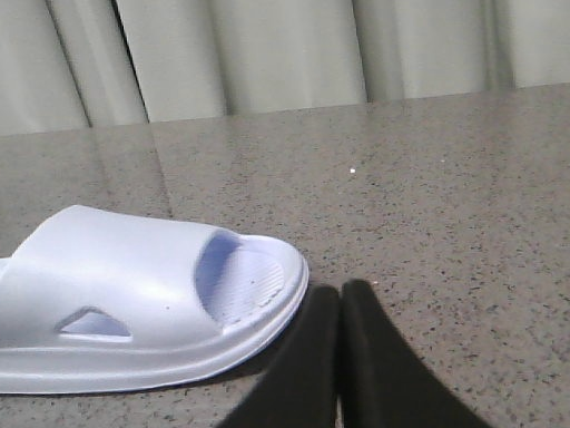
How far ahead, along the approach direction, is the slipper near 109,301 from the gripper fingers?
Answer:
~10.0 cm.
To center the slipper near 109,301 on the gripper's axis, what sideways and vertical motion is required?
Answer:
Left: 9.7 cm / down: 5.9 cm.
